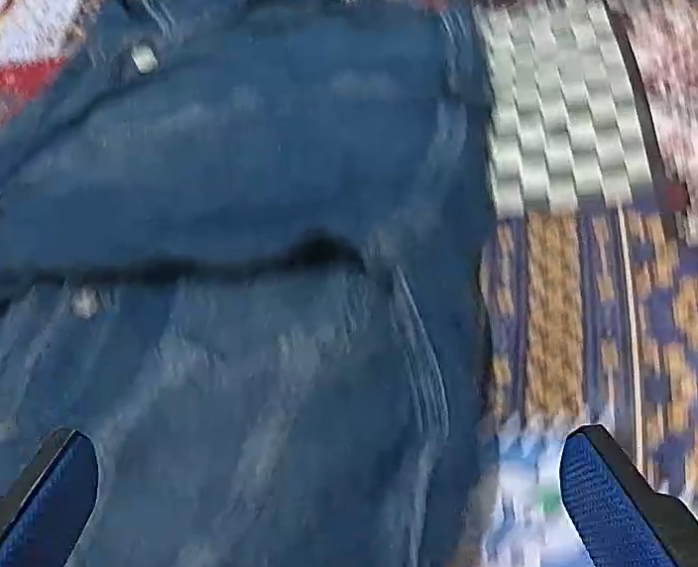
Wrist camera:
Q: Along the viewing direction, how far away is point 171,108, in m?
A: 0.389m
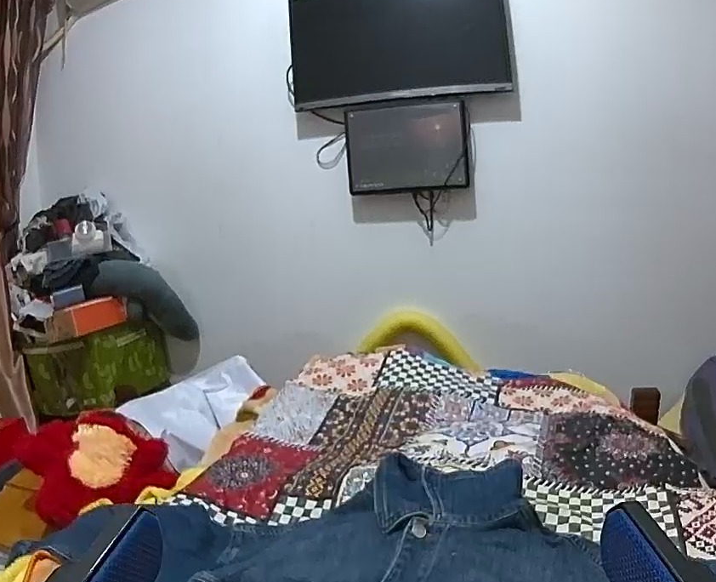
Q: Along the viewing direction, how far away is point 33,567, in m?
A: 0.482m
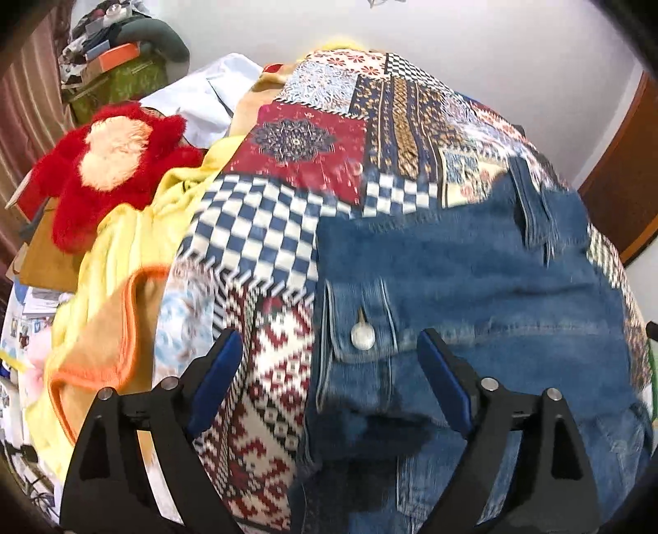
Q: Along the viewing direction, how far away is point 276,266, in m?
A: 0.215m
